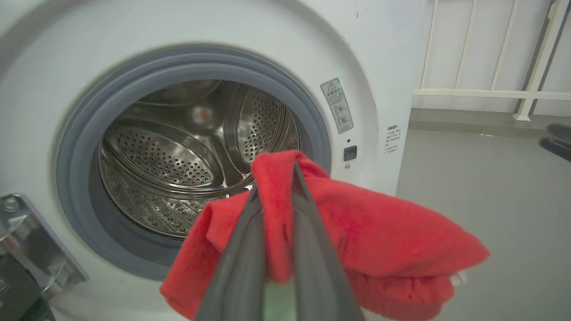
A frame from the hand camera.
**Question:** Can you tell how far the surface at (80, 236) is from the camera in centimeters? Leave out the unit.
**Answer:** 25.5

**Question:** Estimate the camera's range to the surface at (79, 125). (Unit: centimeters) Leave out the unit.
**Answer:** 21.1

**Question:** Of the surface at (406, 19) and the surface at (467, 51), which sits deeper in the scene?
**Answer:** surface at (467, 51)

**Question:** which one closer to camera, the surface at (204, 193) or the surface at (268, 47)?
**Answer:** surface at (268, 47)

